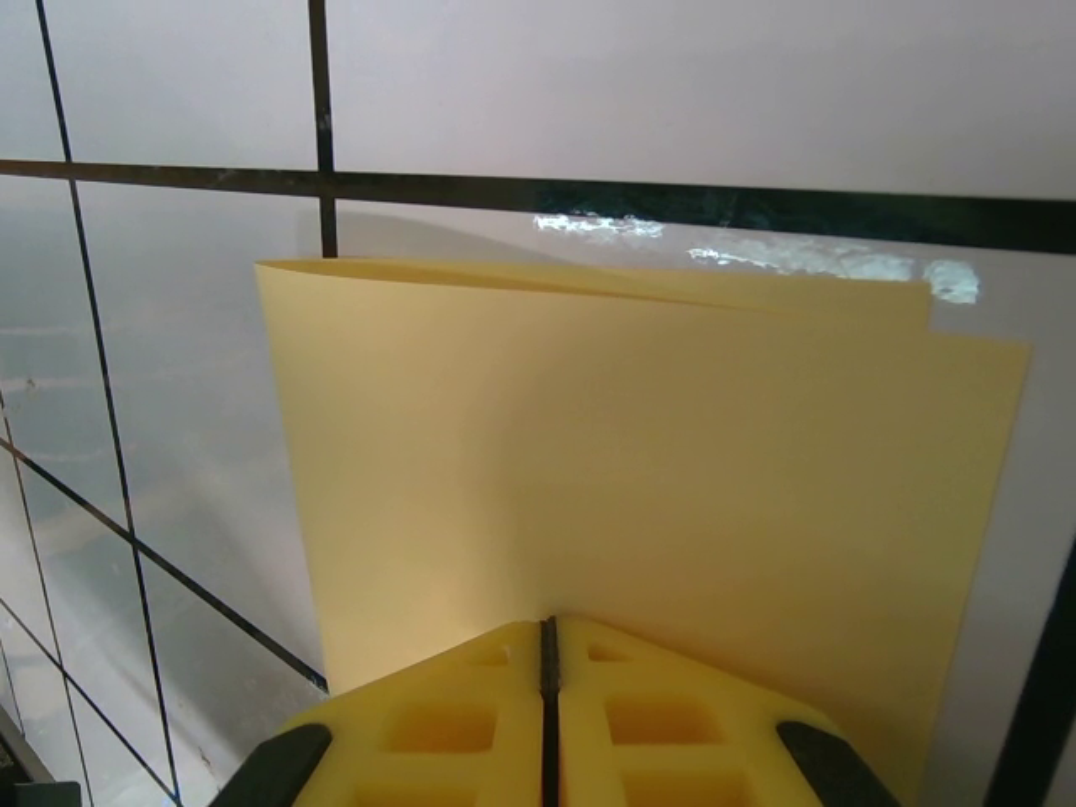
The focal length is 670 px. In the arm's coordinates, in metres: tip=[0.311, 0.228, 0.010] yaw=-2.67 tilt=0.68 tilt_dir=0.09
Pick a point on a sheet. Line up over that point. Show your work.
Sheet: at (639, 471)
Where the gripper would land: (557, 651)
Offset right in the image ≈ 0.013 m
Offset up in the image ≈ 0.030 m
Image right, in the arm's axes = (cos(yaw), sin(yaw)) = (cos(-2.67), sin(-2.67)) = (-0.891, -0.454)
Image up, in the arm's axes = (-sin(yaw), cos(yaw)) = (0.454, -0.891)
Move = offset right × image right + offset up × image up = 0.013 × (-0.891, -0.454) + 0.030 × (0.454, -0.891) = (0.002, -0.033) m
New position = tip + move = (0.311, 0.228) + (0.002, -0.033) = (0.313, 0.195) m
Distance to move = √(0.002² + (-0.033)²) = 0.033 m
Lined up before moving (within 0.02 m)? 0.033 ≥ 0.02, so no
